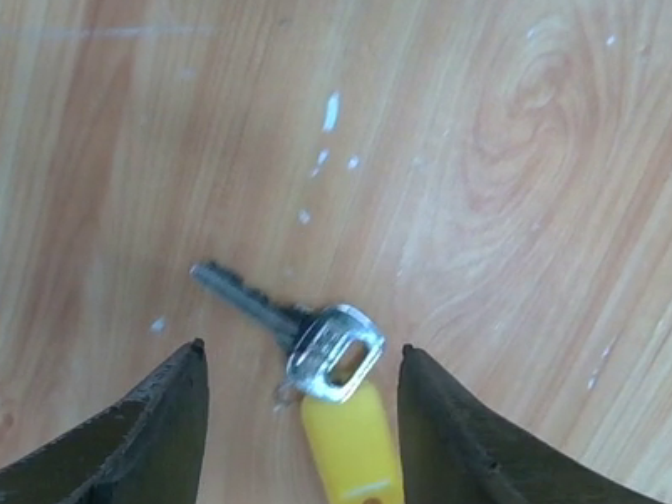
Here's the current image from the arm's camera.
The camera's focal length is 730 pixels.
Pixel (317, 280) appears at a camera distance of 19 cm.
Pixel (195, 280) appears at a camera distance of 18 cm.
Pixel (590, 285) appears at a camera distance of 19 cm.
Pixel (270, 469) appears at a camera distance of 20 cm.
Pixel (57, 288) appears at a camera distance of 18 cm.
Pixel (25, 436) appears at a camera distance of 19 cm.
